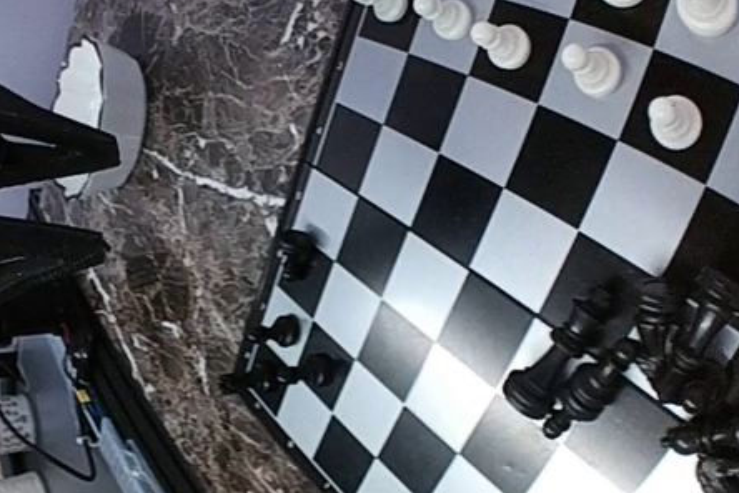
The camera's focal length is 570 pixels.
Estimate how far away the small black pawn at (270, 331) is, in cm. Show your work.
Physical span ~ 2.3 cm
Opposite edges: (253, 331), (300, 331)
Apparent span = 300 - 253 = 47 px
Distance = focal length * physical span / apparent span = 570 * 2.3 / 47 = 27.9 cm
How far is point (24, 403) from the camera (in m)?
0.766
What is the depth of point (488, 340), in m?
0.196
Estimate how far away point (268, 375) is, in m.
0.289
